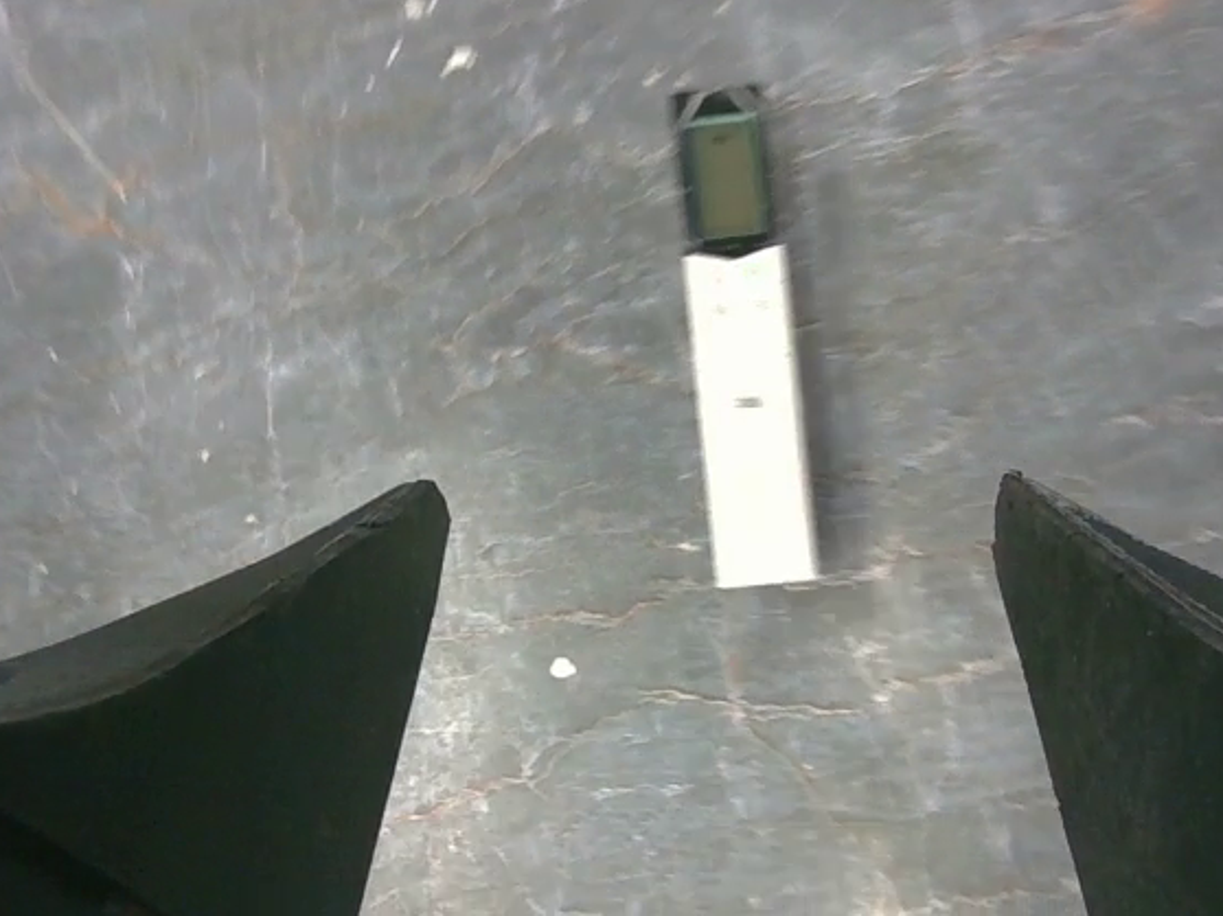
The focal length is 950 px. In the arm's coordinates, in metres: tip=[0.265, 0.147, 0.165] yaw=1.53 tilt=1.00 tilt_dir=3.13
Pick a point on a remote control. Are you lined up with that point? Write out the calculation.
Remote control: at (748, 393)
Where the gripper would land if lowered straight down: (741, 502)
Error right in the image: about 0.003 m
Error up in the image: about 0.032 m
Image right, in the arm's axes = (cos(yaw), sin(yaw)) = (cos(1.53), sin(1.53)) = (0.041, 0.999)
Image up, in the arm's axes = (-sin(yaw), cos(yaw)) = (-0.999, 0.041)
Move = error right * image right + error up * image up = 0.003 * (0.041, 0.999) + 0.032 * (-0.999, 0.041) = (-0.032, 0.004) m
Goal = tip + move = (0.265, 0.147) + (-0.032, 0.004) = (0.233, 0.151) m
Length of the move = sqrt((-0.032)^2 + 0.004^2) = 0.032 m
Lined up (within 0.02 m)? 0.032 >= 0.02, so no
